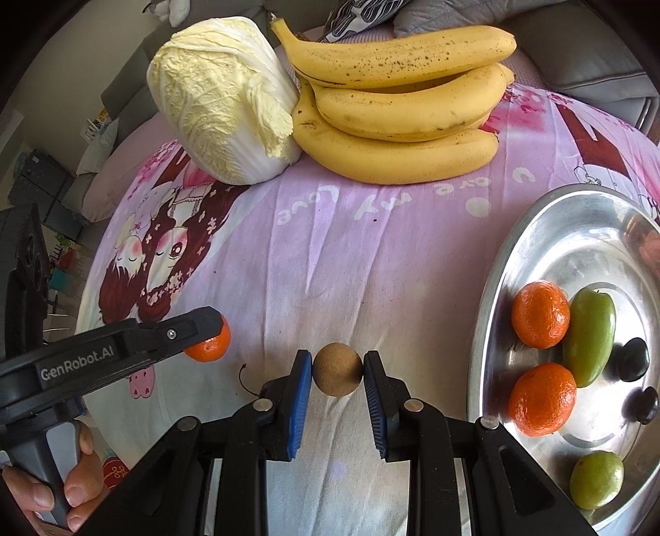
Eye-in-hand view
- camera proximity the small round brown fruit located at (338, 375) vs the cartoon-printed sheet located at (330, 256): small round brown fruit
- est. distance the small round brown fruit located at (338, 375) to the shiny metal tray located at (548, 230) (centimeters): 15.3
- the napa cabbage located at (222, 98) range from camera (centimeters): 12.0
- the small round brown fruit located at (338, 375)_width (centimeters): 2.6
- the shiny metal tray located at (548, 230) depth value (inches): 4.5
